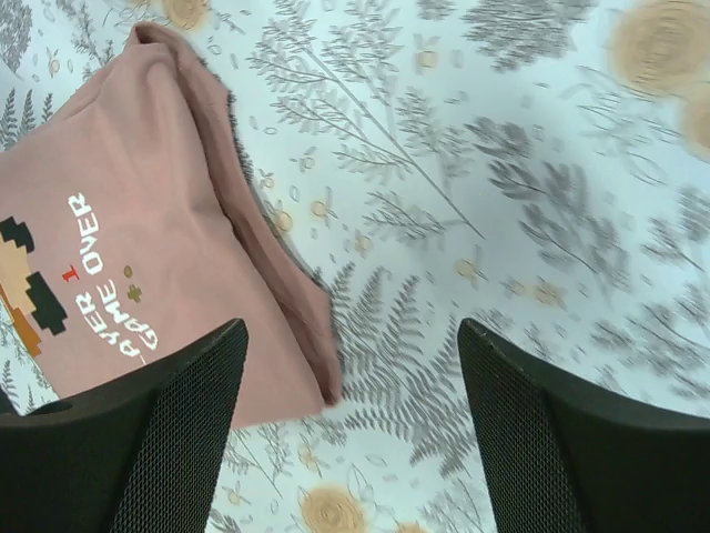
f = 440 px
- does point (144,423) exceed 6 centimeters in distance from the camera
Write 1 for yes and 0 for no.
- 1
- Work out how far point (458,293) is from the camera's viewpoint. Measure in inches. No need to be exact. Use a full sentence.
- From where the picture was taken, point (458,293) is about 9 inches away.
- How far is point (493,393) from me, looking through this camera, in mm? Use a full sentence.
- Point (493,393) sits 113 millimeters from the camera.
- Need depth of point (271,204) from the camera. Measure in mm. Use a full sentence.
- The estimated depth of point (271,204) from the camera is 260 millimeters.
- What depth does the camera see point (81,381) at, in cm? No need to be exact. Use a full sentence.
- The camera is separated from point (81,381) by 30 centimeters.
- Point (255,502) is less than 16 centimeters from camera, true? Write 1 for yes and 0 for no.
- 0
